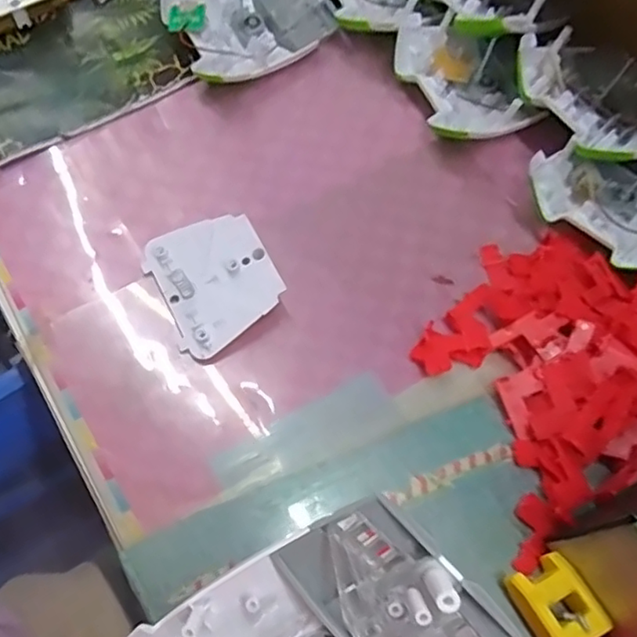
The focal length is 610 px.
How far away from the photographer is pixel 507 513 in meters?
0.321

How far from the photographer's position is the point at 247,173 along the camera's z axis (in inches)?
16.10

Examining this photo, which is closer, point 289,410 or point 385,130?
point 289,410

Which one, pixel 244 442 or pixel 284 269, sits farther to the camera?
pixel 284 269

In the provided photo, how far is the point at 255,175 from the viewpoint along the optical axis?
0.409m

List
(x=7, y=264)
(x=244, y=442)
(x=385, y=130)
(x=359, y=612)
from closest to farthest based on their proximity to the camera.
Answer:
1. (x=359, y=612)
2. (x=244, y=442)
3. (x=7, y=264)
4. (x=385, y=130)

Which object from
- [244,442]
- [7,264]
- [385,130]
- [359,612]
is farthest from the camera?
[385,130]

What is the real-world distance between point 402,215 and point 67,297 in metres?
0.211

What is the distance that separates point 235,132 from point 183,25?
0.259 feet

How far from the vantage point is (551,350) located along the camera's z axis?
13.57 inches

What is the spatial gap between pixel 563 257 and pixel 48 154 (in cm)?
32.5

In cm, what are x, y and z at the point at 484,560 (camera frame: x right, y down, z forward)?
(8.4, 12.4, 30.8)

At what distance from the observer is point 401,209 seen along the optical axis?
40.3 centimetres

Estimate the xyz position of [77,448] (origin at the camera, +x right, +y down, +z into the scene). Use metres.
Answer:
(-0.132, 0.071, 0.311)

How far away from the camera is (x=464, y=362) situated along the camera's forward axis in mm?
353

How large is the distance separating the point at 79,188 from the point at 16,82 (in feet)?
0.330

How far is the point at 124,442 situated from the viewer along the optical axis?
314 mm

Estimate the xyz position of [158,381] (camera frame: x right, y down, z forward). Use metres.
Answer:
(-0.089, 0.035, 0.328)

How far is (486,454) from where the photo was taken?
0.333 metres

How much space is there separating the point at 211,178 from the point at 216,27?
0.110 meters

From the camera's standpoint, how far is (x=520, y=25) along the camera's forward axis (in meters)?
0.409

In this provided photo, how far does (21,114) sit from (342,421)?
0.293 meters
